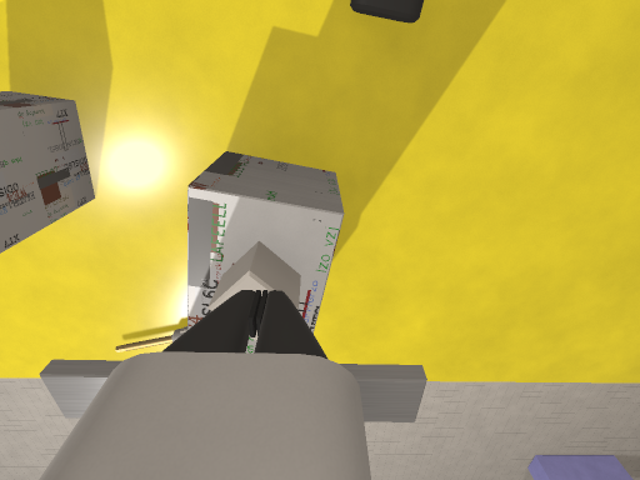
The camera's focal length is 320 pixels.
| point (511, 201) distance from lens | 25.3 centimetres |
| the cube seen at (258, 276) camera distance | 15.0 centimetres |
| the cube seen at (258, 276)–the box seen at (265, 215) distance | 3.6 centimetres |
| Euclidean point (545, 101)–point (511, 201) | 7.4 centimetres |
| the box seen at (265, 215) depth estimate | 16.8 centimetres |
